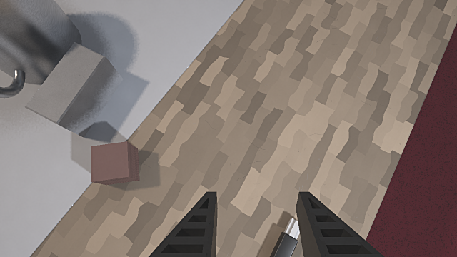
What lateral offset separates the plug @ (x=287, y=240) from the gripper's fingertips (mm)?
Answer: Right 40 mm.
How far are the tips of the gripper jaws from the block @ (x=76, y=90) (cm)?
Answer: 20.6 cm.
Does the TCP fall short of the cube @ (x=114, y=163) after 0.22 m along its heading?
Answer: No.
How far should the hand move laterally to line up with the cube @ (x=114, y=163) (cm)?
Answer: Left 11.6 cm.
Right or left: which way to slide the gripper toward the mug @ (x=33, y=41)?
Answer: Left.
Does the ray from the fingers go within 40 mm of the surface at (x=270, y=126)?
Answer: No.
